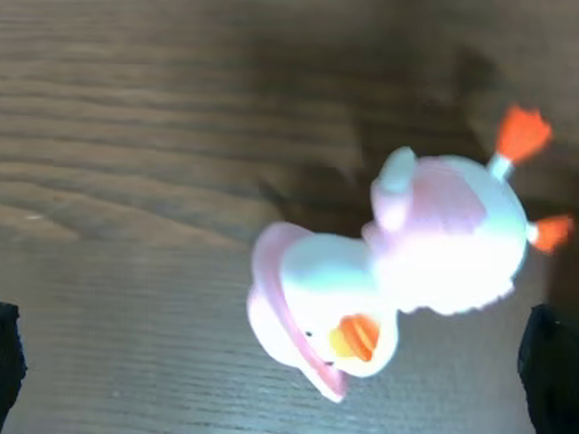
In which lateral direction, left or right, does the white-and-pink duck toy at [436, 259] sit relative to the gripper?

Right

